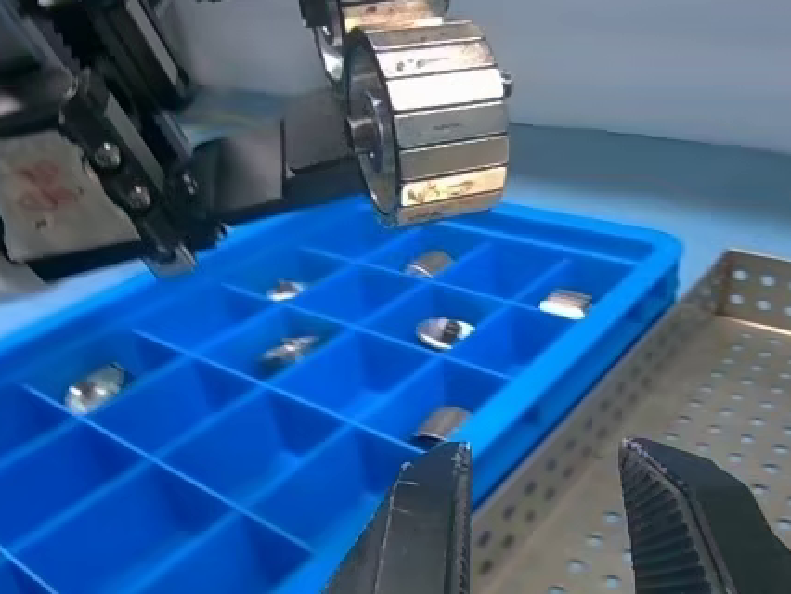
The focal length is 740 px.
the shiny ribbed silver roller seen at (426, 86) grip opening: 0.03 meters
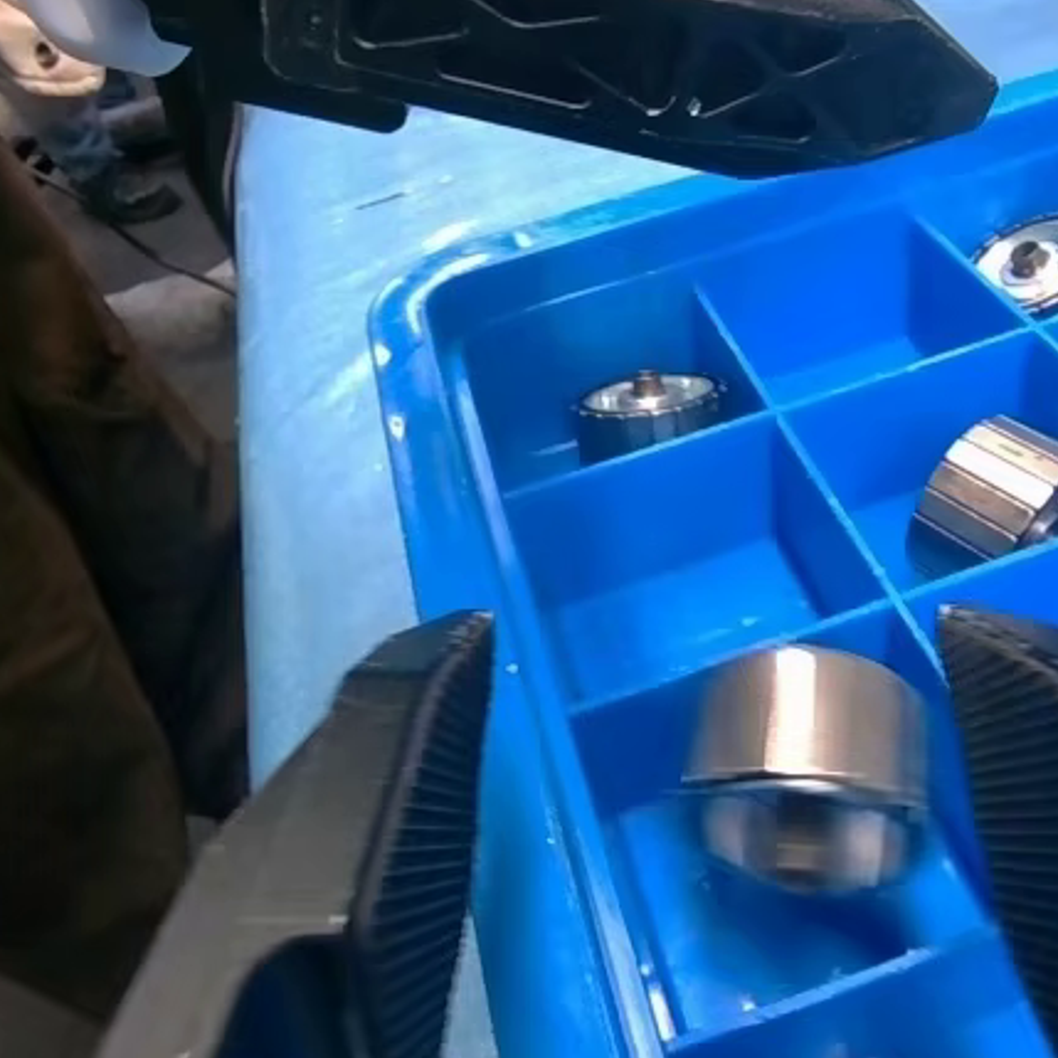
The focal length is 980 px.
the metal roller seen at (807, 763) grip opening: 0.03 meters
